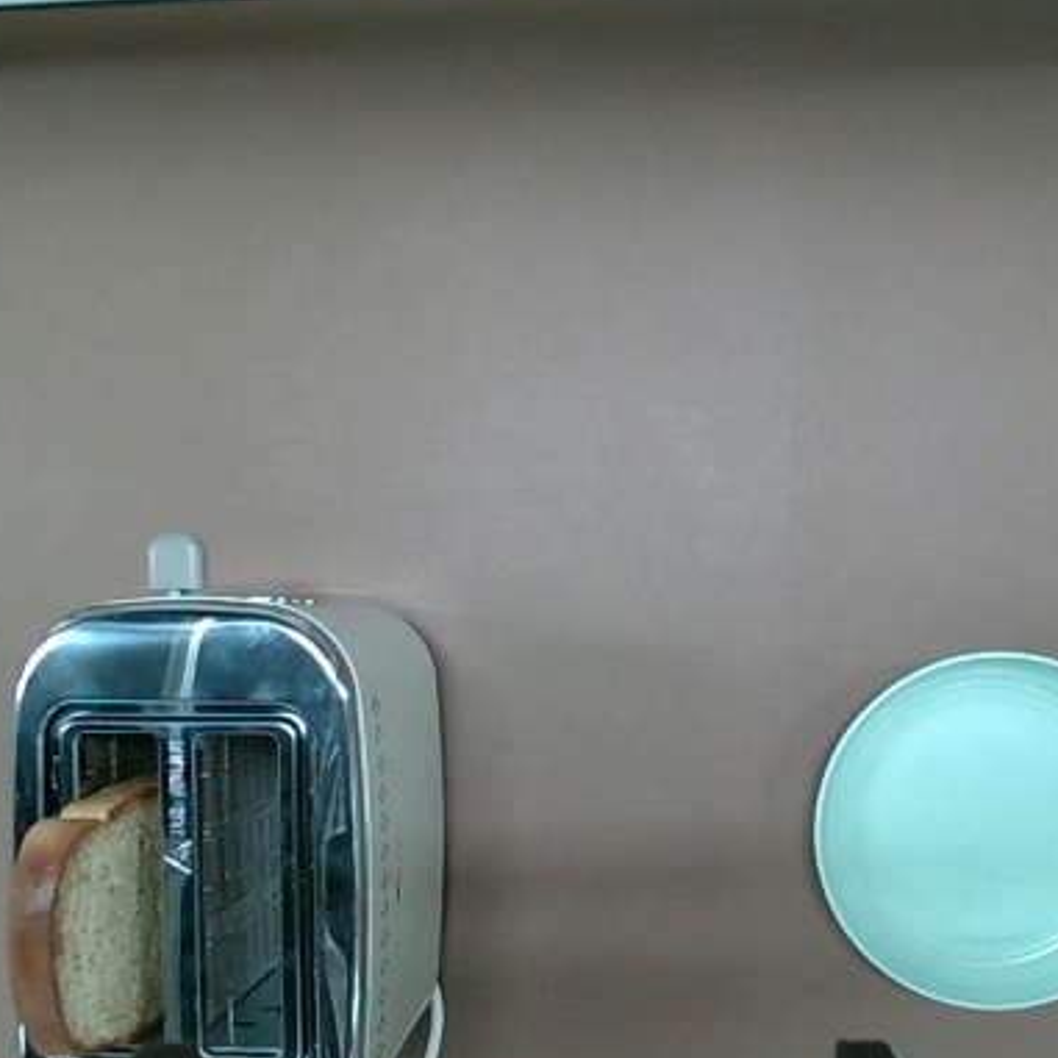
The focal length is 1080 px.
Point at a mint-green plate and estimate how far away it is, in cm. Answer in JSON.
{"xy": [998, 812], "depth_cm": 60.3}
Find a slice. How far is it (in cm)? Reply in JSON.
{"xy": [84, 909], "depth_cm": 42.7}
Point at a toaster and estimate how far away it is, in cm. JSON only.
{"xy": [281, 715], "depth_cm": 44.6}
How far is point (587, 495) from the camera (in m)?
0.616
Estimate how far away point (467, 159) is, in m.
0.612
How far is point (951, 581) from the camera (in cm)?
60.5
